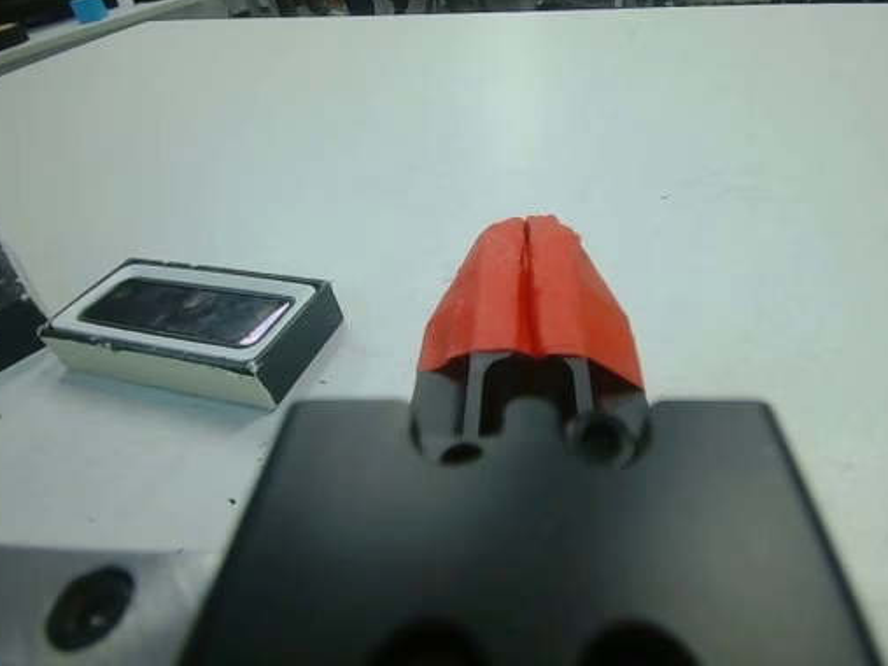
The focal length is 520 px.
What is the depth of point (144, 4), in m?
0.98
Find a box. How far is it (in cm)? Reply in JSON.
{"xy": [254, 368], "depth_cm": 17.3}
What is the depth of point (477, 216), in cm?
27.3
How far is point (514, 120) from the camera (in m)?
0.37
